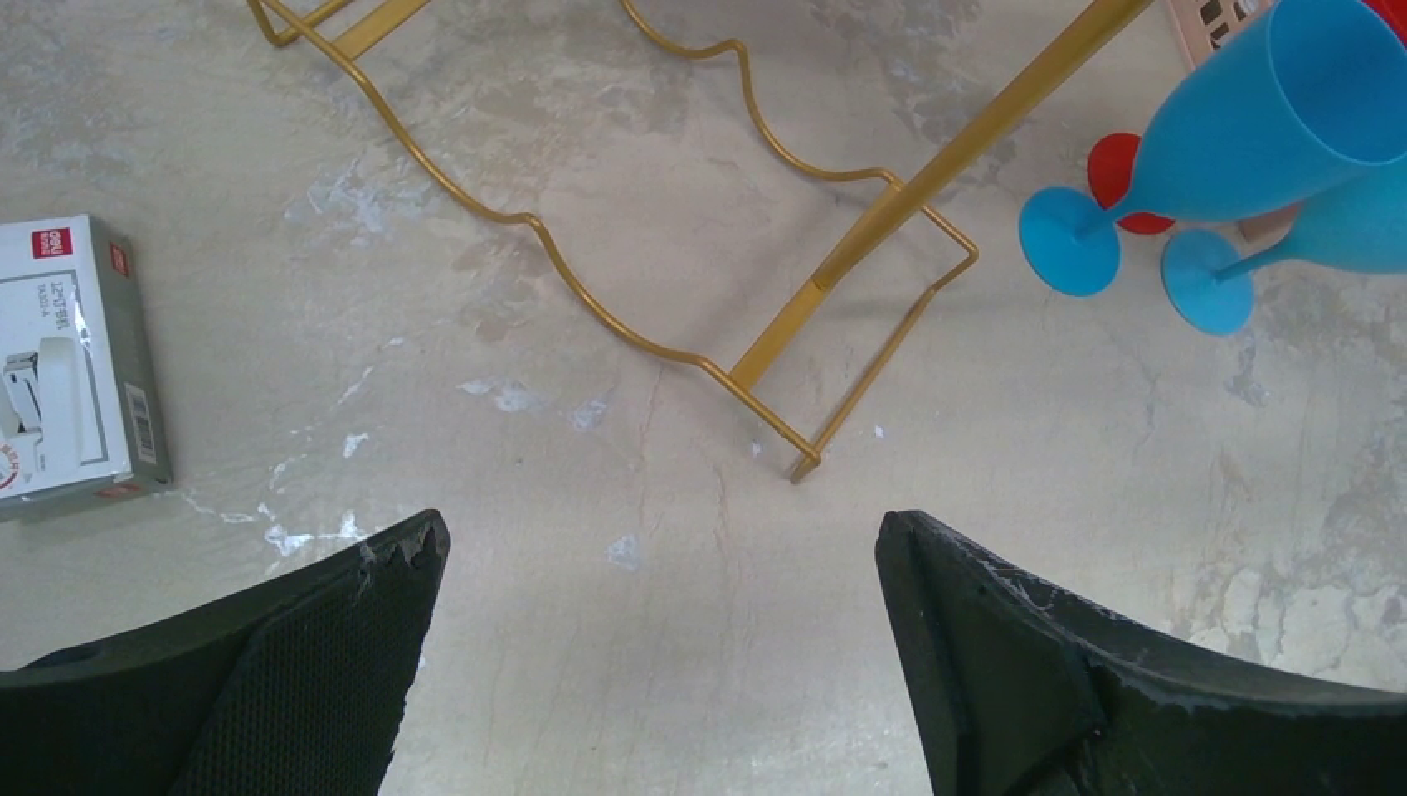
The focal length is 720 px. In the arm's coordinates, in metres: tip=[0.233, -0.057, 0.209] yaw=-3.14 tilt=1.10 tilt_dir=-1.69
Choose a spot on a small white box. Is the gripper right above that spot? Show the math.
Small white box: at (80, 413)
Going straight down, the gripper lands at: (592, 560)
Offset right in the image ≈ -0.199 m
Offset up in the image ≈ 0.050 m
Image right, in the arm's axes = (cos(yaw), sin(yaw)) = (cos(-3.14), sin(-3.14)) = (-1.000, -0.002)
Image up, in the arm's axes = (-sin(yaw), cos(yaw)) = (0.002, -1.000)
Move = offset right × image right + offset up × image up = -0.199 × (-1.000, -0.002) + 0.050 × (0.002, -1.000) = (0.199, -0.050) m
Target = tip + move = (0.233, -0.057) + (0.199, -0.050) = (0.432, -0.107) m
Length of the move = √(0.199² + (-0.050)²) = 0.205 m
Lined up (within 0.02 m)? 0.205 ≥ 0.02, so no
